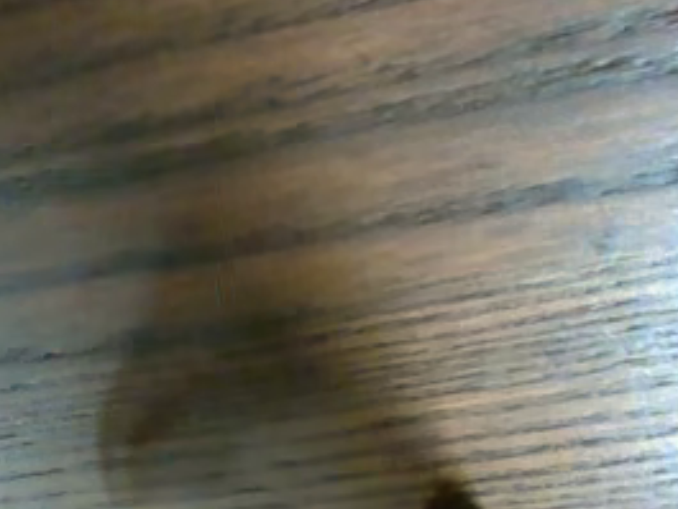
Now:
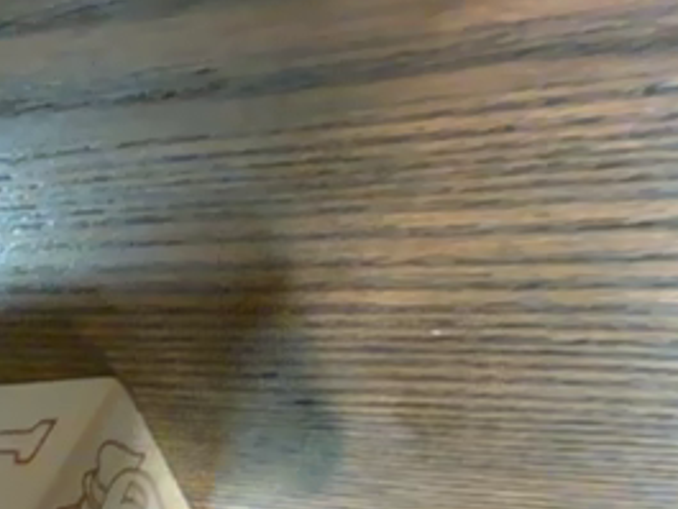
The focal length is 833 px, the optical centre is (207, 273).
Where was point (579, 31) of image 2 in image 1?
out of view
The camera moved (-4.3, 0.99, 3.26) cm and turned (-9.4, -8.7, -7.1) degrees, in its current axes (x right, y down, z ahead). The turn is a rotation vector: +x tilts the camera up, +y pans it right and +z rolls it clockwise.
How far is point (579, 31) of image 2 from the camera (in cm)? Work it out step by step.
Same point in image 1: out of view, so can't triangulate
Estimated depth ≈ 6.5 cm
